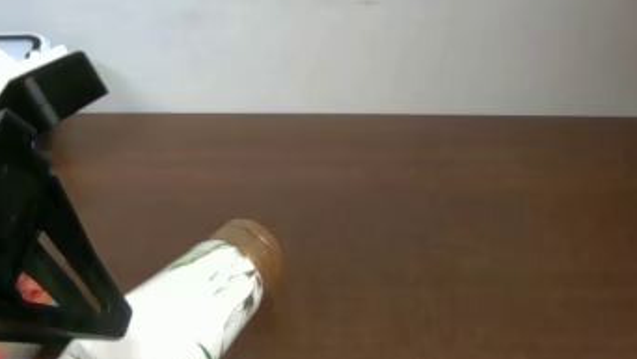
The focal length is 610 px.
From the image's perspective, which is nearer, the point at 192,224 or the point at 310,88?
the point at 192,224

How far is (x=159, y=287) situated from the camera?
308 mm

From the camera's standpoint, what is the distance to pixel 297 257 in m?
0.413

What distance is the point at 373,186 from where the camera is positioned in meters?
0.503

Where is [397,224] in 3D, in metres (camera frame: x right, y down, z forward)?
(0.058, 0.033, 0.456)

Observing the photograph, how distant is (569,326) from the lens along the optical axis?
0.364 meters

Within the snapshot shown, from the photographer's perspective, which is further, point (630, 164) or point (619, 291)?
point (630, 164)

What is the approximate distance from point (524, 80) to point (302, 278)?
361 millimetres

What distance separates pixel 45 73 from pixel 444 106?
0.456 meters

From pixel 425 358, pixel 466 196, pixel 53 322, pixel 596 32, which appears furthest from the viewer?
pixel 596 32

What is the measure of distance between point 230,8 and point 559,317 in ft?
1.304

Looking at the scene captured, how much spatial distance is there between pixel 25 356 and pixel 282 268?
0.533 feet

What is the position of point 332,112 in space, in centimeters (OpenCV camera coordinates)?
(1.4, -7.0, 63.7)

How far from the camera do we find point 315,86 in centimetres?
62.1

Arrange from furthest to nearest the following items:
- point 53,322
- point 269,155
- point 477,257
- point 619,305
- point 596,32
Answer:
point 596,32
point 269,155
point 477,257
point 619,305
point 53,322

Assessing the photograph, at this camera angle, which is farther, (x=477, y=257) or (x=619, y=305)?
(x=477, y=257)

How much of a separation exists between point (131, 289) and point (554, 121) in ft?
1.508

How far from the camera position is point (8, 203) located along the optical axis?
0.207 m

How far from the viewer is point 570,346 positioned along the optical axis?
1.141 feet

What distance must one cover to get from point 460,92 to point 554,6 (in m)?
0.117

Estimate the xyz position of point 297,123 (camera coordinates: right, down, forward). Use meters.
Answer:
(-0.022, -0.056, 0.611)

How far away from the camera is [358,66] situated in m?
0.613

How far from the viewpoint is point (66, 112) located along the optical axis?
0.262 m
